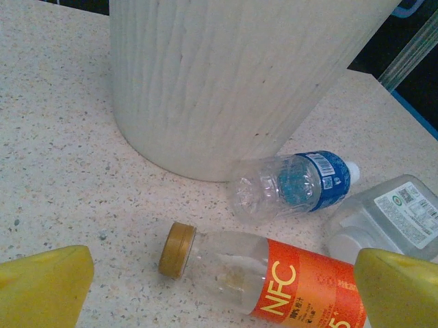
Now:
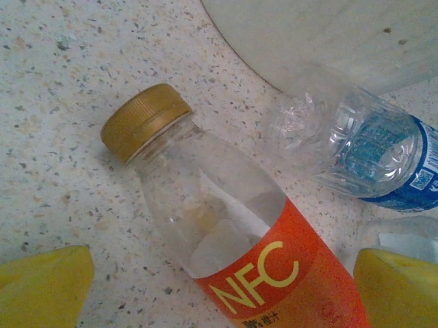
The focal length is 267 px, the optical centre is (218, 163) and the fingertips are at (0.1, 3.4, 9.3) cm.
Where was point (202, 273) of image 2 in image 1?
[253, 305]
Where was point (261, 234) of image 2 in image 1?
[266, 265]
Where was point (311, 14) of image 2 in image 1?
[218, 145]
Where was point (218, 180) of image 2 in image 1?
[227, 254]
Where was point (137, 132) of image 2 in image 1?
[179, 254]
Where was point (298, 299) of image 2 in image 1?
[304, 283]
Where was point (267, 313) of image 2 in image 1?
[296, 300]
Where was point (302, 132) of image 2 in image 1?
[253, 197]
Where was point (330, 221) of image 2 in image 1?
[305, 235]
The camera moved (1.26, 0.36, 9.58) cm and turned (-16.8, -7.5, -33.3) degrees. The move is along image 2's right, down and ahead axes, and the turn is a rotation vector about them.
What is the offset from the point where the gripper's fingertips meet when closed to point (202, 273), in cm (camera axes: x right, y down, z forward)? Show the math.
Match in image 1: (253, 305)
Lens distortion: small
Without the rotation = (253, 305) rotated by (16.8, 7.5, 33.3) degrees = (226, 226)
Shift in y = 226 - 273 = -47 px
Pixels from centre = 226 - 163 = 63 px
Depth = (focal length · move down - pixels from centre · move ahead) / shift = (267 · 0.36 - 63 · 9.58) / (-47) = (96.12 - 603.54) / (-47) = -507.42 / (-47) = 10.8 cm
Right of the camera = (x - centre x) · depth / focal length = (202 - 218) · 10.8 / 267 = -0.6 cm
Down from the camera = (y - centre y) · depth / focal length = (273 - 163) · 10.8 / 267 = 4.4 cm
From the fingertips = (right, down, depth) - fingertips = (-0.6, 4.4, 10.8) - (0.1, 3.4, 9.3) = (-0.7, 1.0, 1.5) cm
Is that point where the fingertips would close? maybe
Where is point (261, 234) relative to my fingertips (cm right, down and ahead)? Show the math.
Match in image 1: (266, 265)
Lens distortion: small
Without the rotation = (266, 265) rotated by (16.8, 7.5, 33.3) degrees = (257, 205)
Shift in y = 205 - 234 = -29 px
Pixels from centre = 205 - 163 = 42 px
Depth = (focal length · move down - pixels from centre · move ahead) / shift = (267 · 0.36 - 42 · 9.58) / (-29) = (96.12 - 402.36) / (-29) = -306.24 / (-29) = 10.6 cm
Right of the camera = (x - centre x) · depth / focal length = (261 - 218) · 10.6 / 267 = 1.7 cm
Down from the camera = (y - centre y) · depth / focal length = (234 - 163) · 10.6 / 267 = 2.8 cm
From the fingertips = (right, down, depth) - fingertips = (1.7, 2.8, 10.6) - (0.1, 3.4, 9.3) = (1.6, -0.6, 1.3) cm
Is that point where the fingertips would close? maybe
